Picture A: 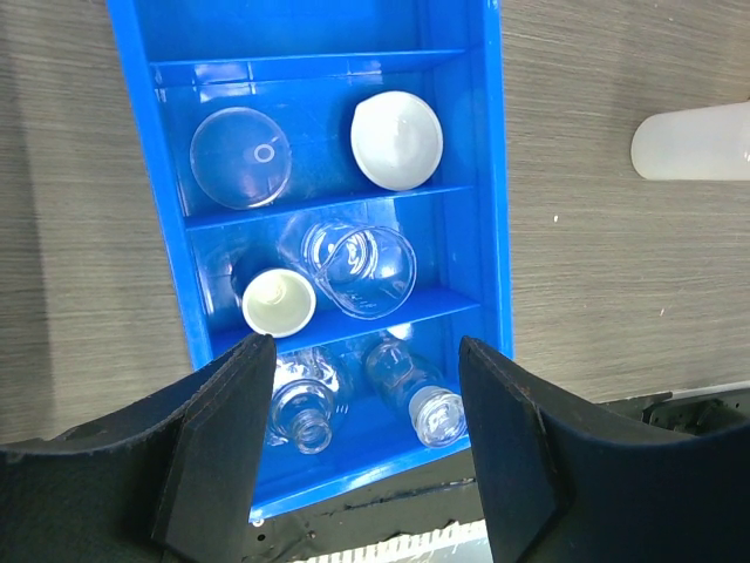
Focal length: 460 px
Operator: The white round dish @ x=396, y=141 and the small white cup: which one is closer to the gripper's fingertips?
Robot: The small white cup
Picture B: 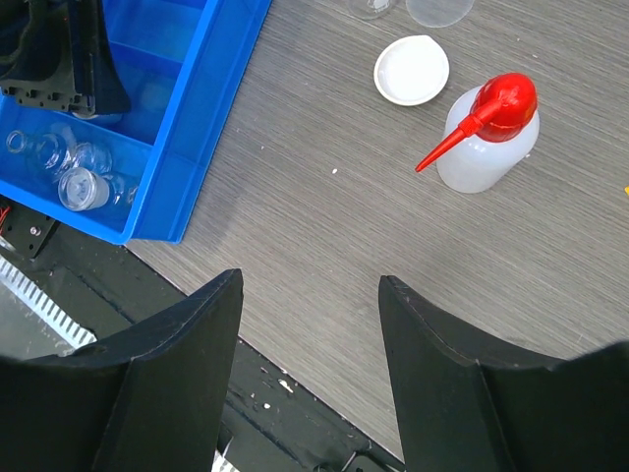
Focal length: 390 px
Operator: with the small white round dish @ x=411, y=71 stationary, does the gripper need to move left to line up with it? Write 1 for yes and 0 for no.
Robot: 0
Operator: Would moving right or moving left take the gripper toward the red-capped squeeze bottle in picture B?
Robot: Right
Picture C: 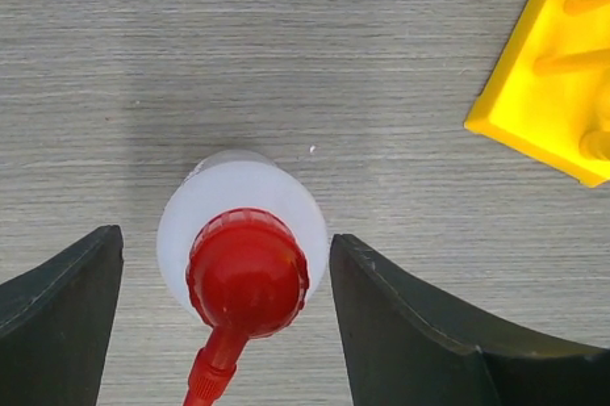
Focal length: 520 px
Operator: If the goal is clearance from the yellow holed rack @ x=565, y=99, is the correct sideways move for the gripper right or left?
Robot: Left
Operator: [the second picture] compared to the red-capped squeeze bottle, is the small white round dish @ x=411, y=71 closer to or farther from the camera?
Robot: Farther
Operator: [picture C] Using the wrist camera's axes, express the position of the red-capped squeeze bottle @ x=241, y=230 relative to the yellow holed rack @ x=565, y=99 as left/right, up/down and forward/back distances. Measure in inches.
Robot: Left 6.4 in; down 2.1 in; back 4.8 in
